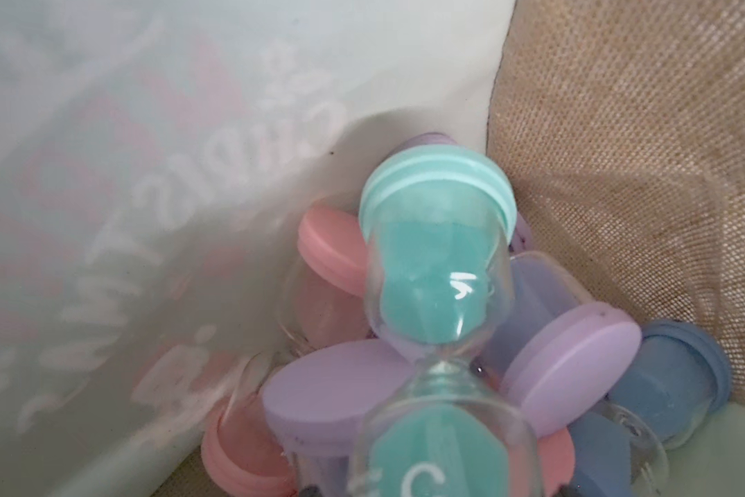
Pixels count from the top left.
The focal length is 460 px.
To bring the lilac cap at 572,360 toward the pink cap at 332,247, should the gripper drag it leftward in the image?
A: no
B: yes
B
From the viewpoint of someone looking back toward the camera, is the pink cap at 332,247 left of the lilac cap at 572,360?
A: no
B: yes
A
